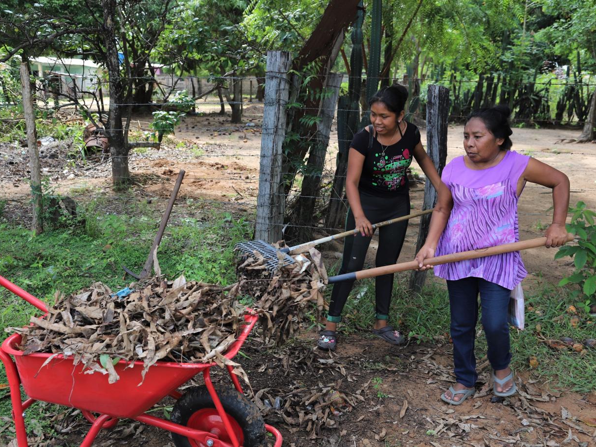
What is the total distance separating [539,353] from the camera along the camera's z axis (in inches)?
141

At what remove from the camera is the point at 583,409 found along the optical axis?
3.07m

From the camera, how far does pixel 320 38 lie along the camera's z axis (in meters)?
4.40

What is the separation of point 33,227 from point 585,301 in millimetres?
5315

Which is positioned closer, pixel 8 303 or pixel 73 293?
pixel 73 293

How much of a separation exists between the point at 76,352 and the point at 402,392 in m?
2.04

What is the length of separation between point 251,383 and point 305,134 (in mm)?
2315

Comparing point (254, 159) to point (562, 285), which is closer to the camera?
point (562, 285)

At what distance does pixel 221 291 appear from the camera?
8.56ft

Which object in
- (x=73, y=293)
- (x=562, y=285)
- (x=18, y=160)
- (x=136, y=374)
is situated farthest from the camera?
(x=18, y=160)

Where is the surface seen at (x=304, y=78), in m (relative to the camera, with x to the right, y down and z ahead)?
(0.05, -1.24, 4.30)

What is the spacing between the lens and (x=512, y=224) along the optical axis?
9.27 feet

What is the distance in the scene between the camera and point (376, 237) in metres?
5.88

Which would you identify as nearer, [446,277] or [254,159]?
[446,277]

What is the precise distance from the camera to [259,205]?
4.43m

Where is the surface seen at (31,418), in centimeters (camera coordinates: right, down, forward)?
(-155, 113, 291)

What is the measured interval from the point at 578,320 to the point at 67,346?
358 cm

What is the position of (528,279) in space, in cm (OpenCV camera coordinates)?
(215, 52, 469)

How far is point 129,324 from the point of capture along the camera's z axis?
7.57 ft

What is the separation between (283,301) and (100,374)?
94cm

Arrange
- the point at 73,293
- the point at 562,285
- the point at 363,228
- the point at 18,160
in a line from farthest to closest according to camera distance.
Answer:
the point at 18,160
the point at 562,285
the point at 363,228
the point at 73,293

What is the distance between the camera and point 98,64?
7.57 meters

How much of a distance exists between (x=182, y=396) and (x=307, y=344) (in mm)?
1465
